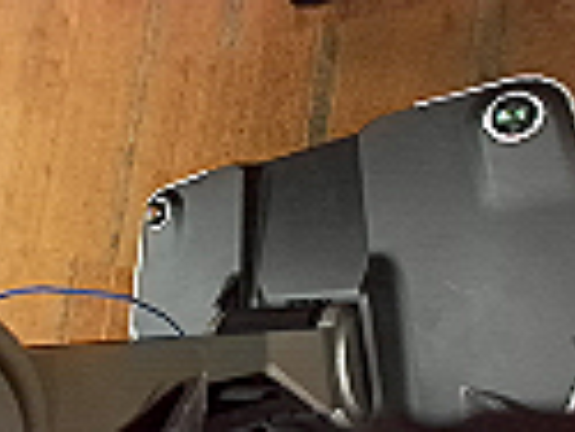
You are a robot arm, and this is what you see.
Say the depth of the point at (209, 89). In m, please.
1.067 metres
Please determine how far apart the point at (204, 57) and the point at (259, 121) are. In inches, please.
11.2 inches
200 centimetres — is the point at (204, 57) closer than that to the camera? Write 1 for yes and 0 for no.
1
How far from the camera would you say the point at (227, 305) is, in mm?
558 millimetres
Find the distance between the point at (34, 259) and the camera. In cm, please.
140.3 centimetres
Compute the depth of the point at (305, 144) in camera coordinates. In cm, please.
88.9 centimetres
